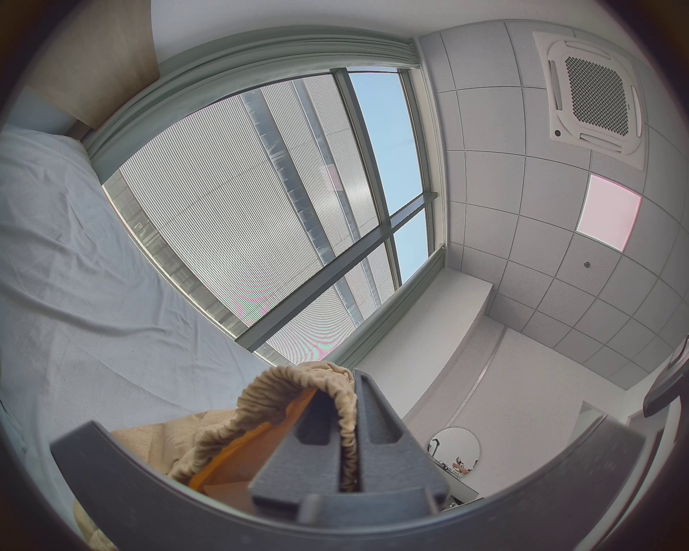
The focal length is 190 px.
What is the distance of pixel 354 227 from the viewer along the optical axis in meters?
1.618

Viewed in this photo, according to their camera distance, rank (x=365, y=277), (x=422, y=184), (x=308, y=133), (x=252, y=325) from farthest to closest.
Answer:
1. (x=422, y=184)
2. (x=365, y=277)
3. (x=252, y=325)
4. (x=308, y=133)

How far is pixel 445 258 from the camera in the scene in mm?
2552

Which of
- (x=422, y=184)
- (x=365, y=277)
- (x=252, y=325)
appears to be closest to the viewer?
(x=252, y=325)

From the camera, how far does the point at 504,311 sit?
220.8 cm

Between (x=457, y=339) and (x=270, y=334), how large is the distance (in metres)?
1.945

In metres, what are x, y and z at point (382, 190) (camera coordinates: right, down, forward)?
(0.348, -0.780, 1.572)

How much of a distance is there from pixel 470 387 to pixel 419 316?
1.251 m

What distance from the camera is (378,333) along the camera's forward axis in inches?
80.59

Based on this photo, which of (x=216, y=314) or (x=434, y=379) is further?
(x=434, y=379)

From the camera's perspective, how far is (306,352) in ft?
5.352

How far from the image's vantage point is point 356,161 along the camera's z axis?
137.7 centimetres

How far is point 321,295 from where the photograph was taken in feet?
5.004

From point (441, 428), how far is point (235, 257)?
2.827 metres

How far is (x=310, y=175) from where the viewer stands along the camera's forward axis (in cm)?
118.1

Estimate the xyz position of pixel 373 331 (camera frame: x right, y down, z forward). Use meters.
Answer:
(0.315, 0.604, 1.950)

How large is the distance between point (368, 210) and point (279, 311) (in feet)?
3.834

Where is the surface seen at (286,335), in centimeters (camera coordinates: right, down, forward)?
(-46.6, 47.9, 142.3)

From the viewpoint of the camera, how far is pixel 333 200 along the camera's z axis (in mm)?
1374

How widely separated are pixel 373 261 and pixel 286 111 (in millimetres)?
1437

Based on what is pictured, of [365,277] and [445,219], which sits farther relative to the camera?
[445,219]

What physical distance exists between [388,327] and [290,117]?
219.3 cm

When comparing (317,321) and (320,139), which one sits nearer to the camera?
(320,139)
